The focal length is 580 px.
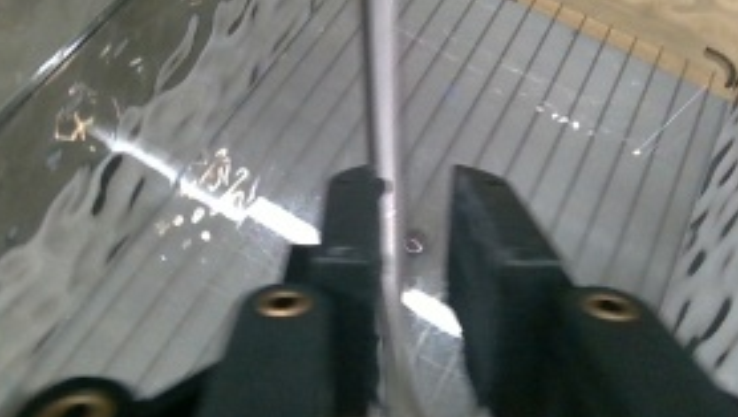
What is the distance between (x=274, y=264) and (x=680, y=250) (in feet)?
0.417

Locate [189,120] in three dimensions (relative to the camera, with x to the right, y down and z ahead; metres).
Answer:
(-0.056, -0.028, 0.179)

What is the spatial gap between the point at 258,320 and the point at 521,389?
0.035 meters

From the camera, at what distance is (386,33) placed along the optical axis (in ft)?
0.686

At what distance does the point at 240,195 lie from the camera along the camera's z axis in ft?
0.593

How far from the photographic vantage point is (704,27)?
0.210m

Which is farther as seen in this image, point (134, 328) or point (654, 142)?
point (654, 142)

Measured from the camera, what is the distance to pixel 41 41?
0.137 metres

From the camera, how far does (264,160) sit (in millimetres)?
186

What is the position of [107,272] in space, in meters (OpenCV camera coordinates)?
(-0.077, 0.019, 0.169)

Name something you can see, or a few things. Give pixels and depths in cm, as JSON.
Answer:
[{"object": "metal utensil", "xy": [386, 51], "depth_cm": 20.6}]

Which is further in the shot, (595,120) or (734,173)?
(595,120)

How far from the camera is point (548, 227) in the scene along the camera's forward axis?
0.185m

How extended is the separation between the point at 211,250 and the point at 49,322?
47mm

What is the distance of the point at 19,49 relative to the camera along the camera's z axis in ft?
0.436

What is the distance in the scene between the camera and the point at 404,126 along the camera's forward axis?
0.640 ft

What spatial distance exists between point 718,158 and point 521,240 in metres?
0.153

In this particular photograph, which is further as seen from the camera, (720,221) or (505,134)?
(505,134)
